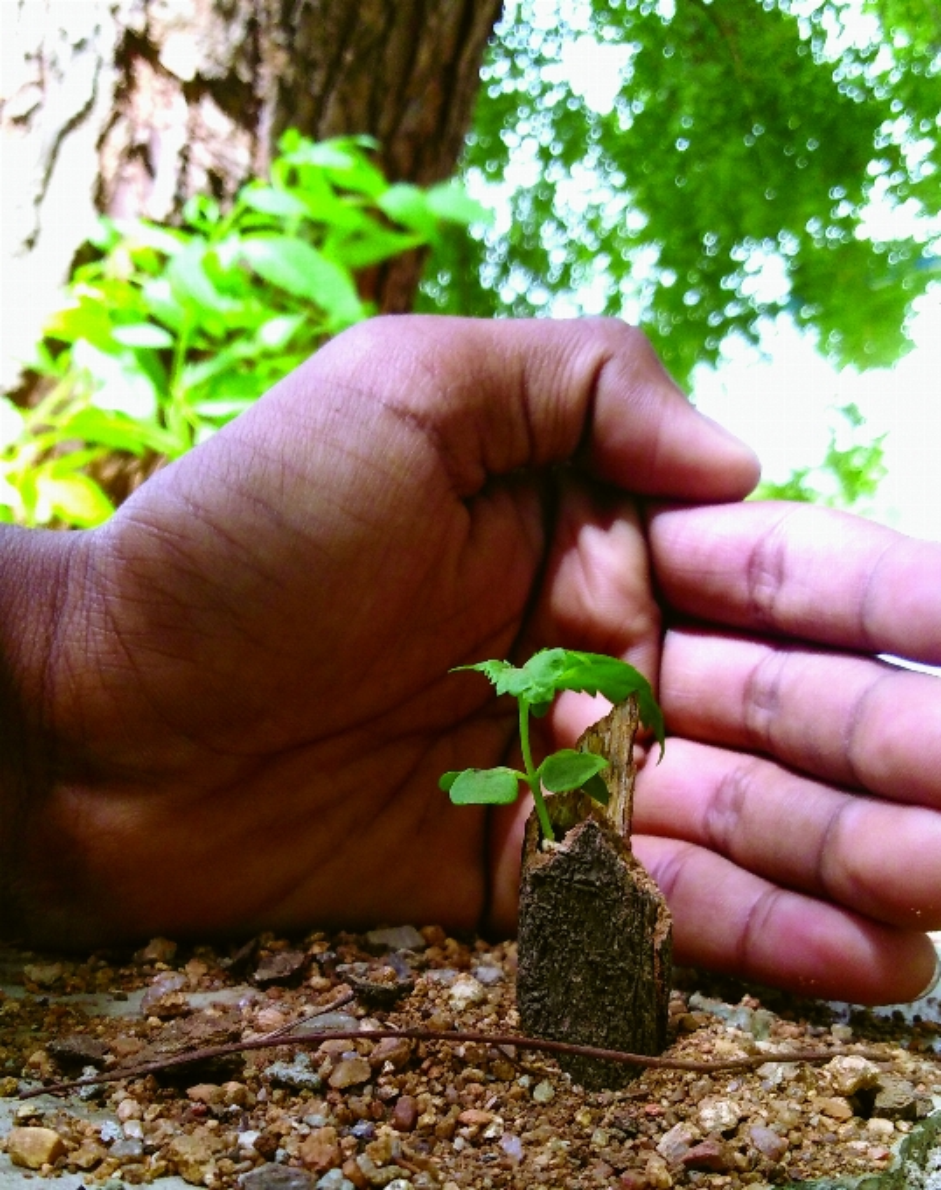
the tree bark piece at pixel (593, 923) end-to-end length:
5.6 cm
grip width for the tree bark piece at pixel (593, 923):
2.3 cm
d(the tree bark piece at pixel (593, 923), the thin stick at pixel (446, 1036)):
2.8 cm
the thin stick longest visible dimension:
12.8 cm
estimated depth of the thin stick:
22.5 cm
